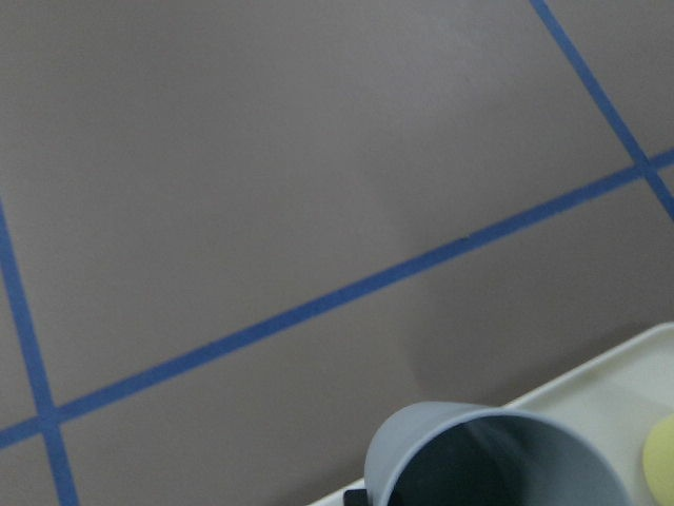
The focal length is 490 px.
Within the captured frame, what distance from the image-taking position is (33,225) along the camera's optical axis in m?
0.310

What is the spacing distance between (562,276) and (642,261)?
0.053 m

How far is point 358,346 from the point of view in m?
0.289

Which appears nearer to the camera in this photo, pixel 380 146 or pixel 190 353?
pixel 190 353

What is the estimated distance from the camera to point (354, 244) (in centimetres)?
30.8

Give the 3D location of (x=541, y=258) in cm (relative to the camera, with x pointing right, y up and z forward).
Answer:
(12.8, -0.2, 30.7)

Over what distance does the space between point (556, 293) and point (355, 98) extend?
0.184m

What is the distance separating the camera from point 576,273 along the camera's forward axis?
0.997ft

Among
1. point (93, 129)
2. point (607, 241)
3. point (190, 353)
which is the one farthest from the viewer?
point (93, 129)

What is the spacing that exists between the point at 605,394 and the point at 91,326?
30.3 cm

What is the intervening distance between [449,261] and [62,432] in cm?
24.5

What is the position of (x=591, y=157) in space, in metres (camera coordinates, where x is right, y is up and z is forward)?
(0.170, 0.066, 0.328)

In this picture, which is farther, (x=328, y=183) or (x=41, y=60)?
(x=41, y=60)

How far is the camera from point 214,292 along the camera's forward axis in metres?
0.298

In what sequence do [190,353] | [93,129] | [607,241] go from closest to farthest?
[190,353], [607,241], [93,129]

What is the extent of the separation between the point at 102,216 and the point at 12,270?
6.2 centimetres

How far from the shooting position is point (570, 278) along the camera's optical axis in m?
0.303

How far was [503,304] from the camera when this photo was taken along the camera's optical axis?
0.298 m

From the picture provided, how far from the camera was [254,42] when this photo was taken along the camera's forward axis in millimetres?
352

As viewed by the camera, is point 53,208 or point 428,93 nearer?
point 53,208

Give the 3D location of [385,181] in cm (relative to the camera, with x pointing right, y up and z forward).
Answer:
(3.2, 4.9, 32.2)

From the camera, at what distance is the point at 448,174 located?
1.061 feet

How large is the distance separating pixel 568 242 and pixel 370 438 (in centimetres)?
17.2
